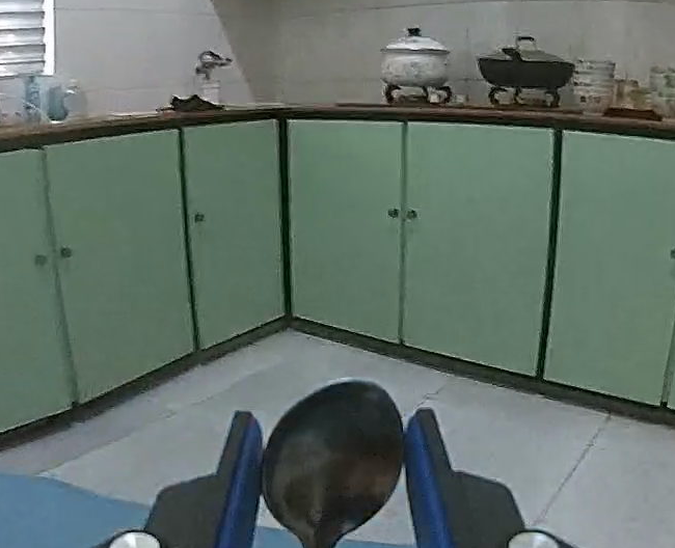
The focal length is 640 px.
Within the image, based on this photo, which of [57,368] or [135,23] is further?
[135,23]

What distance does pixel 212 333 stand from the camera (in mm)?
1961

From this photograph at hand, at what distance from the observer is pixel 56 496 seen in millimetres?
489

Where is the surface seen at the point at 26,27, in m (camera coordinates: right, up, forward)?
(-1.010, 0.804, 1.791)

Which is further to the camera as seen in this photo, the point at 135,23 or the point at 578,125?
the point at 135,23

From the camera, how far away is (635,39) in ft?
5.79

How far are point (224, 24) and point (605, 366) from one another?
192.4cm

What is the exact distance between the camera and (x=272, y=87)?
2706 mm

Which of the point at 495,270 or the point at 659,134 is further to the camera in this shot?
the point at 495,270

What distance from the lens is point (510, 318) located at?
171.5 centimetres

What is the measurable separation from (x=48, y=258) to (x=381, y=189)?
96.6cm

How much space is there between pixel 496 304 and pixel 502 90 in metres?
0.65

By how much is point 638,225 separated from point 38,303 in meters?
1.47

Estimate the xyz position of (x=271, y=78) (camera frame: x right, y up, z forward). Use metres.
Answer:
(-0.288, 0.857, 2.698)

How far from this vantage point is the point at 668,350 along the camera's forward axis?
1440mm

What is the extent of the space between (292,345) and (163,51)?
1.19 metres

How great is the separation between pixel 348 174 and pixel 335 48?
0.82 metres

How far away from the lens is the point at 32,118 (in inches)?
72.66

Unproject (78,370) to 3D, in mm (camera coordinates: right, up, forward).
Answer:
(-679, -251, 1566)

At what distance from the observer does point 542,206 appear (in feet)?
5.18

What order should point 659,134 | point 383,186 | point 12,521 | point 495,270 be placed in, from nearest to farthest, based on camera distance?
point 12,521 < point 659,134 < point 495,270 < point 383,186

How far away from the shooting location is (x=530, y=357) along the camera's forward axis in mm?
1704

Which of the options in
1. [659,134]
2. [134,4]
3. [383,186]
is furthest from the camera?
[134,4]
